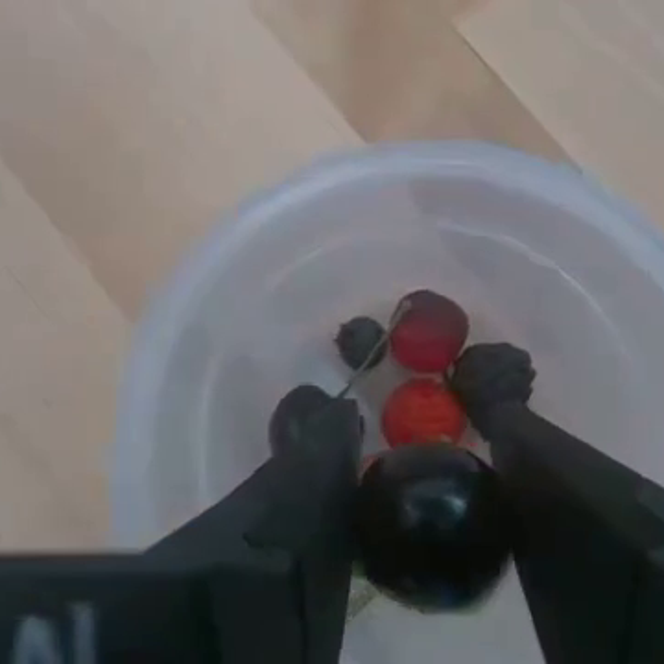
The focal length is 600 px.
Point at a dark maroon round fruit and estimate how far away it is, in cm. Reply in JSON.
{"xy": [426, 522], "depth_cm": 8.4}
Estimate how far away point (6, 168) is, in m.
0.191
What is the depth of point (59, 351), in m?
0.185
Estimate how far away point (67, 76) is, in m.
0.195
